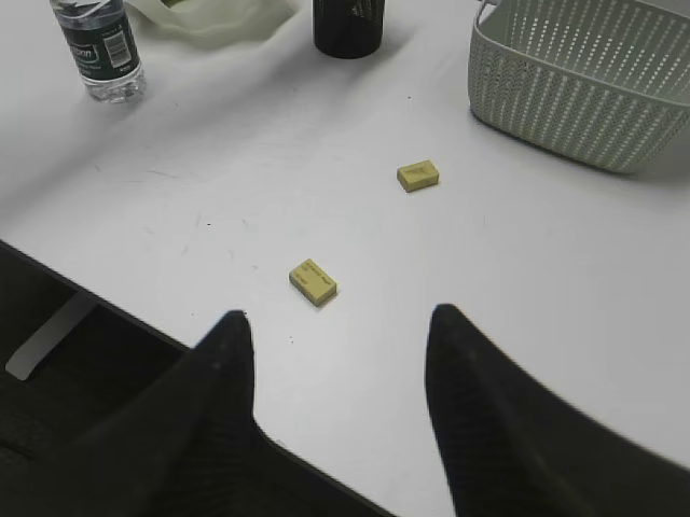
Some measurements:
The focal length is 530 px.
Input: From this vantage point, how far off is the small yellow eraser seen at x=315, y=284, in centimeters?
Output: 38.3 centimeters
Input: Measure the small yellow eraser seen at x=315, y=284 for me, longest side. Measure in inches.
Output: 1.3 inches
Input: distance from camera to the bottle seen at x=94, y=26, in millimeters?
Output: 466 millimeters
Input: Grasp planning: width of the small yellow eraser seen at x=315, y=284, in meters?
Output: 0.022 meters
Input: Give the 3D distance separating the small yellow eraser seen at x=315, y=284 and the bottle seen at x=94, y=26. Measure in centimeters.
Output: 30.7 centimeters
